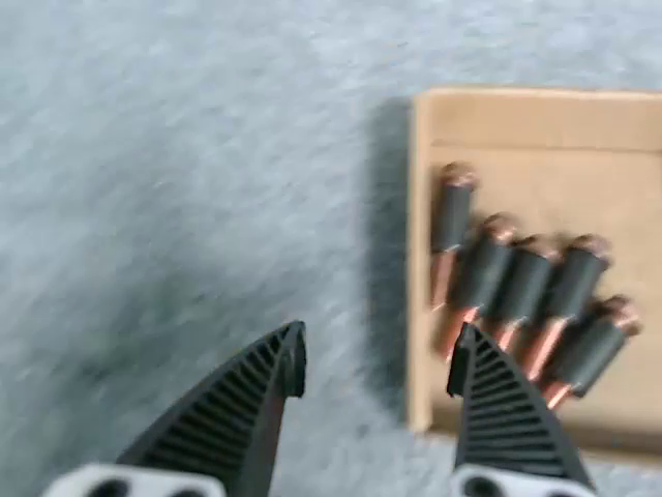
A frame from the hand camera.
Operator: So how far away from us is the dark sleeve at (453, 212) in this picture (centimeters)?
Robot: 22.3 centimeters.
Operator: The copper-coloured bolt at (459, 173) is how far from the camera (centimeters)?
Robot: 22.8 centimeters.
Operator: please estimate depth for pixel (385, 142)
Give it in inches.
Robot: 10.2 inches.
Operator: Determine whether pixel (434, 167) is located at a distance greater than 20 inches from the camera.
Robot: No.
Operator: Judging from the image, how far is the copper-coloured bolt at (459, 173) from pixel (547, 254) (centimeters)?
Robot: 5.6 centimeters.
